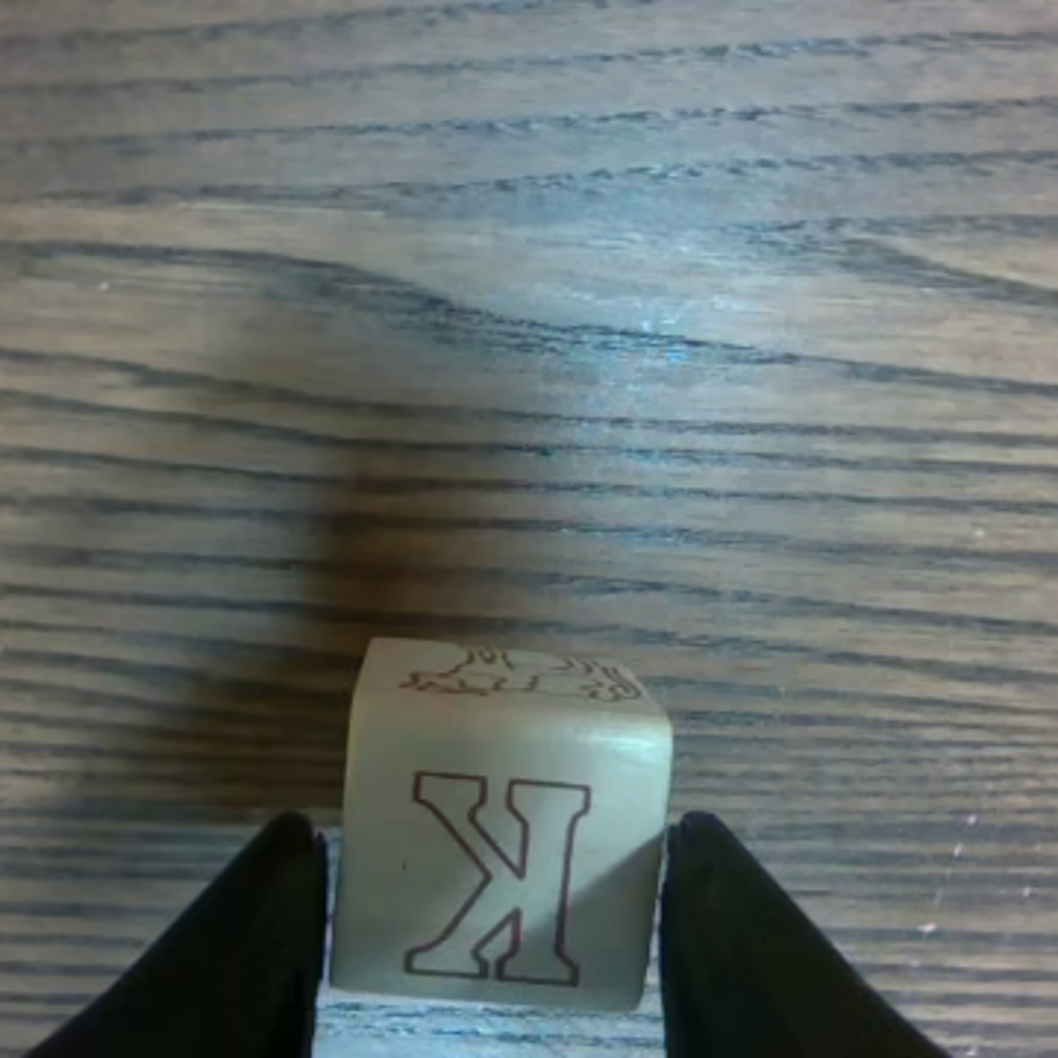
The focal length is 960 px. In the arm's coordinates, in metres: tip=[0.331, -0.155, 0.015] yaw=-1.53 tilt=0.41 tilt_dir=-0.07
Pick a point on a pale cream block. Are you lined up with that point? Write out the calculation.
Pale cream block: at (509, 739)
Where the gripper would land: (472, 868)
Error right in the picture ≈ 0.003 m
Error up in the picture ≈ 0.016 m
Picture right, in the arm's axes = (cos(yaw), sin(yaw)) = (cos(-1.53), sin(-1.53)) = (0.041, -0.999)
Picture up, in the arm's axes = (-sin(yaw), cos(yaw)) = (0.999, 0.041)
Move = error right · picture right + error up · picture up = 0.003 · (0.041, -0.999) + 0.016 · (0.999, 0.041) = (0.016, -0.002) m
New position = tip + move = (0.331, -0.155) + (0.016, -0.002) = (0.347, -0.157) m
Length of the move = √(0.016² + (-0.002)²) = 0.016 m
Lined up (within 0.02 m)? 0.016 < 0.02, so yes
